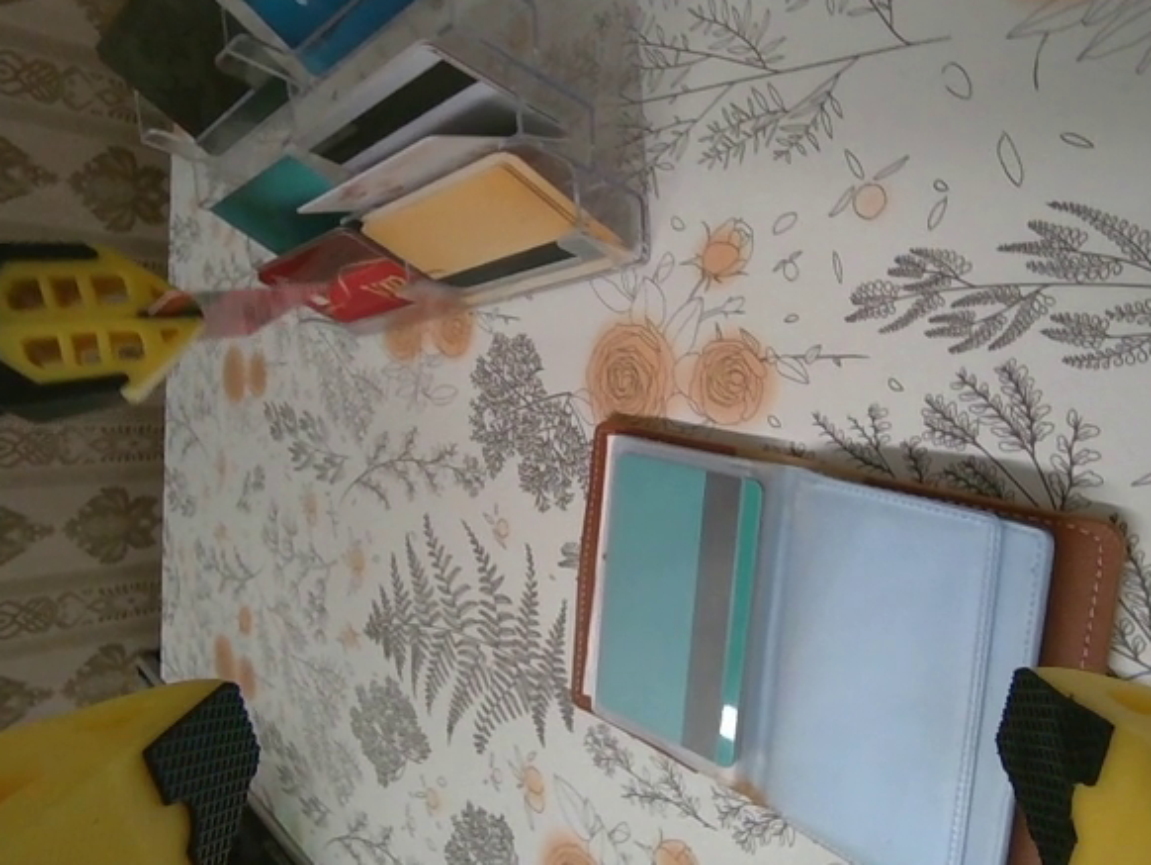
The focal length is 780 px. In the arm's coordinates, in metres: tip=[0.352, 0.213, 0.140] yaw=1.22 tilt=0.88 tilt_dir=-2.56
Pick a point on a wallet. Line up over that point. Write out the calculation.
Wallet: at (964, 626)
Spot straight below the gripper: (970, 581)
Gap right in the picture ≈ -0.002 m
Gap up in the picture ≈ -0.011 m
Picture right, in the arm's axes = (cos(yaw), sin(yaw)) = (cos(1.22), sin(1.22)) = (0.344, 0.939)
Picture up, in the arm's axes = (-sin(yaw), cos(yaw)) = (-0.939, 0.344)
Move = gap right · picture right + gap up · picture up = -0.002 · (0.344, 0.939) + (-0.011) · (-0.939, 0.344) = (0.010, -0.006) m
New position = tip + move = (0.352, 0.213) + (0.010, -0.006) = (0.362, 0.207) m
Distance to move = √(0.010² + (-0.006)²) = 0.012 m
Lined up before moving (within 0.02 m)? 0.012 < 0.02, so yes
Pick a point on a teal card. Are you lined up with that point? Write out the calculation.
Teal card: at (683, 525)
Spot straight below the gripper: (970, 581)
Gap right in the picture ≈ -0.086 m
Gap up in the picture ≈ 0.007 m
Picture right, in the arm's axes = (cos(yaw), sin(yaw)) = (cos(1.22), sin(1.22)) = (0.344, 0.939)
Picture up, in the arm's axes = (-sin(yaw), cos(yaw)) = (-0.939, 0.344)
Move = gap right · picture right + gap up · picture up = -0.086 · (0.344, 0.939) + 0.007 · (-0.939, 0.344) = (-0.036, -0.078) m
New position = tip + move = (0.352, 0.213) + (-0.036, -0.078) = (0.316, 0.135) m
Distance to move = √((-0.036)² + (-0.078)²) = 0.086 m
Lined up (within 0.02 m)? 0.086 ≥ 0.02, so no
